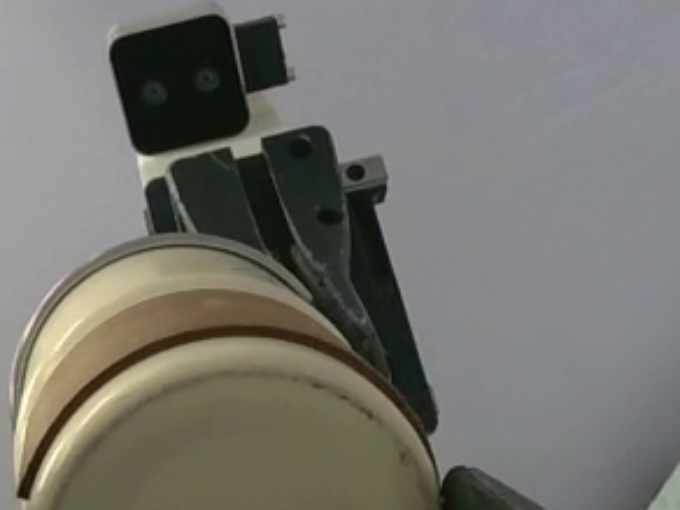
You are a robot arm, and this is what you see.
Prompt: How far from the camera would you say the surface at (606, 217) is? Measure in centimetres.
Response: Depth: 68.6 cm.

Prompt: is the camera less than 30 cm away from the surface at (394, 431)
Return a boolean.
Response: true

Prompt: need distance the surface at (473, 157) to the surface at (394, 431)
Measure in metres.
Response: Somewhere around 0.547 m.

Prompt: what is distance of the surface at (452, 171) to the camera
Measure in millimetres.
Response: That's 667 mm.

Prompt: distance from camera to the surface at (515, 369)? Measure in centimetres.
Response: Approximately 73.3 cm.

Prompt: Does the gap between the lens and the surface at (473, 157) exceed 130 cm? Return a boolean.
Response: false

